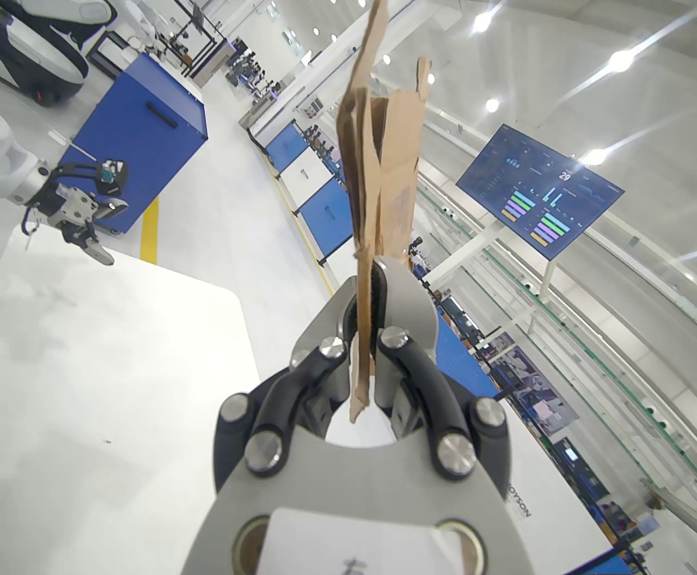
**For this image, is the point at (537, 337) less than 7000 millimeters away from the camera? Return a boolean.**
true

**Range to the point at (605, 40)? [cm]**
The depth is 259.1 centimeters.

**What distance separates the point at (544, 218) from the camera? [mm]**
Estimated at 3389 millimeters.

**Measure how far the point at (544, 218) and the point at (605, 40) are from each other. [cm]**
Approximately 203.4 centimeters.

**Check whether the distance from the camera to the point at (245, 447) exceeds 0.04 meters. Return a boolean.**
true

